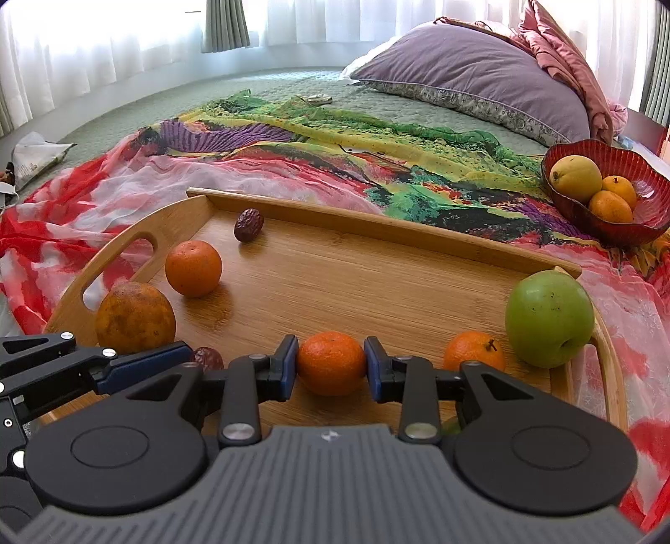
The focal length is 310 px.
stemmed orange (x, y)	(474,350)
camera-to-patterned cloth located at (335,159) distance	37.1cm
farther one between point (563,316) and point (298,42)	point (298,42)
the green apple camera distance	13.7cm
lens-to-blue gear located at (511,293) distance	not in view
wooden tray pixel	(401,234)
